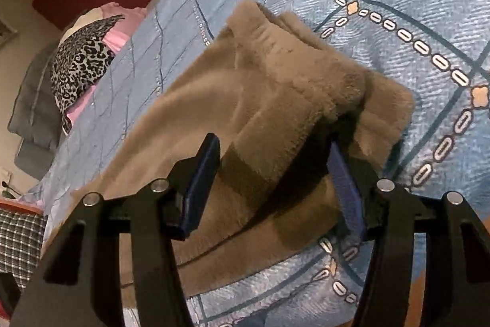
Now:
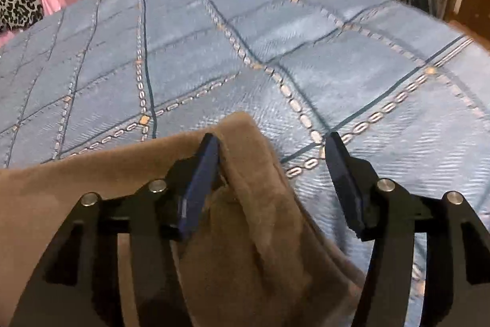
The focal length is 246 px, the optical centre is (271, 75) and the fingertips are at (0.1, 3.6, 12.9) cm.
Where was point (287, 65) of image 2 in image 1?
out of view
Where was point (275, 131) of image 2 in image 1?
[305, 10]
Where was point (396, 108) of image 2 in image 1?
out of view
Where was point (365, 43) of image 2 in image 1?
out of view
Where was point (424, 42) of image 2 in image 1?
out of view
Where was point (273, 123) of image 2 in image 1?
[302, 5]
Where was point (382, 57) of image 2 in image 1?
out of view
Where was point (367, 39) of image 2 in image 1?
out of view
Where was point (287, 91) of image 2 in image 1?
out of view
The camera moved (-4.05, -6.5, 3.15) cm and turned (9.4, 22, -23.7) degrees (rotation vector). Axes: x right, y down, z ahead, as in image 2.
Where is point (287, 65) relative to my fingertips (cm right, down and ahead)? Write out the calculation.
In image 1: out of view, so can't triangulate
Depth: about 23.9 cm
Right of the camera = (x - centre x) * depth / focal length = (287 - 271) * 23.9 / 246 = 1.6 cm
Down from the camera = (y - centre y) * depth / focal length = (65 - 75) * 23.9 / 246 = -1.0 cm
From the fingertips = (right, down, depth) - fingertips = (1.6, -1.0, 23.9) - (0.1, 3.6, 12.9) = (1.5, -4.6, 11.0) cm
If I closed now, would that point be between the fingertips? no
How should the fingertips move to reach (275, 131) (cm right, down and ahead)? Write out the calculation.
In image 1: (305, 10)
Lens distortion: small
Corrected for the turn = (305, 10) rotated by (-9.4, -22, 23.7) degrees = (227, 50)
Disparity in y = 50 - 131 = -81 px
Pixels from centre = 50 - 75 = -25 px
Depth = (focal length * move down - pixels from centre * move ahead) / disparity = (246 * (-6.5) - (-25) * 3.15) / (-81) = (-1599 - (-78.75)) / (-81) = -1520.25 / (-81) = 18.8 cm
Right of the camera = (x - centre x) * depth / focal length = (275 - 271) * 18.8 / 246 = 0.3 cm
Down from the camera = (y - centre y) * depth / focal length = (131 - 75) * 18.8 / 246 = 4.3 cm
From the fingertips = (right, down, depth) - fingertips = (0.3, 4.3, 18.8) - (0.1, 3.6, 12.9) = (0.2, 0.7, 5.9) cm
If I closed now, would that point be between the fingertips? no
